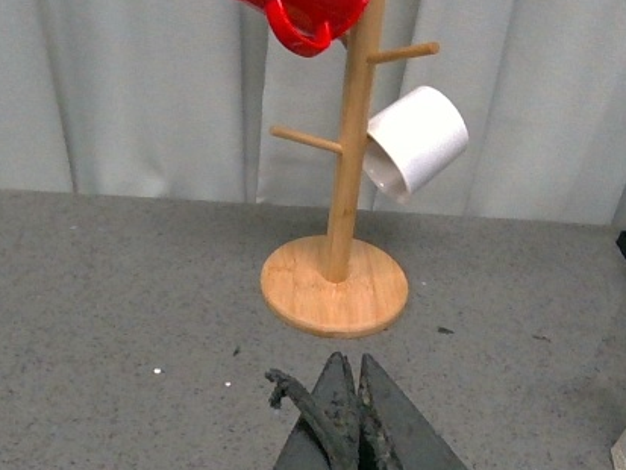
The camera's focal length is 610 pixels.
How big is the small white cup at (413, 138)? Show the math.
True span ≈ 8.9 cm
Endpoints: (370, 176), (452, 104)
Apparent span = √((452 − 370)² + (176 − 104)²) = 109 px
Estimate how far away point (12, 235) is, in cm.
57.2
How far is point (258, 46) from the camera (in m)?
0.56
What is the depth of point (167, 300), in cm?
50.9
